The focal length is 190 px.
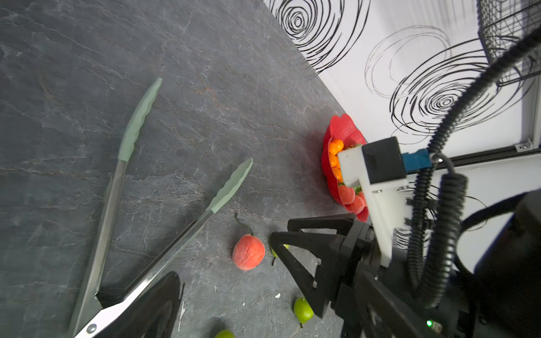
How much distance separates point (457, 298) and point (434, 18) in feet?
1.840

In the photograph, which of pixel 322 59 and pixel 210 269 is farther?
pixel 322 59

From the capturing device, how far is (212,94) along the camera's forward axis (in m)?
0.281

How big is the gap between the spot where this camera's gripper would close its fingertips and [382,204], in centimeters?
11.7

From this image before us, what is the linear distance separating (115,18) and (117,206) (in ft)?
0.646

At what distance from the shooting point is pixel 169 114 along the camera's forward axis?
0.232 meters

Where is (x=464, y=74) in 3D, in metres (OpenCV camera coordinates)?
(0.528, -0.244, 0.511)

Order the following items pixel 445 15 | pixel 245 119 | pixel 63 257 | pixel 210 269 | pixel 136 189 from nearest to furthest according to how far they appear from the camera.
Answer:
pixel 63 257, pixel 136 189, pixel 210 269, pixel 245 119, pixel 445 15

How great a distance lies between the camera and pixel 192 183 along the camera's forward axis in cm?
23.6

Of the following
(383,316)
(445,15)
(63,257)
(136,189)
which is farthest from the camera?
(445,15)

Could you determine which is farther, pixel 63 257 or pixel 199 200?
pixel 199 200

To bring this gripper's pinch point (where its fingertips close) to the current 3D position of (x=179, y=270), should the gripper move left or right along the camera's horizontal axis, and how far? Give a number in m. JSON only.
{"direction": "left", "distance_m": 0.097}

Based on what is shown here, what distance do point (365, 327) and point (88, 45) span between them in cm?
30.8

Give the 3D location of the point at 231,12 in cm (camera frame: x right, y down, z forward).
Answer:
(-6.8, -26.9, 34.2)

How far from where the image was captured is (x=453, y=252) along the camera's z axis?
9.1 cm

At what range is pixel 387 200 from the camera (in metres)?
0.157

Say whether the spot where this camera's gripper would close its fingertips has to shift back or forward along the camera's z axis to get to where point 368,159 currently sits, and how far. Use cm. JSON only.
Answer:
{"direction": "forward", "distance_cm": 6.0}

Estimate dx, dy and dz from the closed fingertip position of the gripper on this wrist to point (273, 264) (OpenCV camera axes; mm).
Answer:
(8, 87, 204)

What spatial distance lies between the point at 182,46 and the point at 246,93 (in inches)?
4.42

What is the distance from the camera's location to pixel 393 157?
14.4 centimetres

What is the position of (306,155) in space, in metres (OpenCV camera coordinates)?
(0.083, -0.033, 0.422)

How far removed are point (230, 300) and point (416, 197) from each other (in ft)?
0.762

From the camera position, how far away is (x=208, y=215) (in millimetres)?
218

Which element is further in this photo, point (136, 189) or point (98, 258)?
point (136, 189)

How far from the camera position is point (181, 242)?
0.636 ft

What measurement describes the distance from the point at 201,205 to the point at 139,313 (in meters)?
0.175

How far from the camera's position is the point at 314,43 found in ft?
1.697
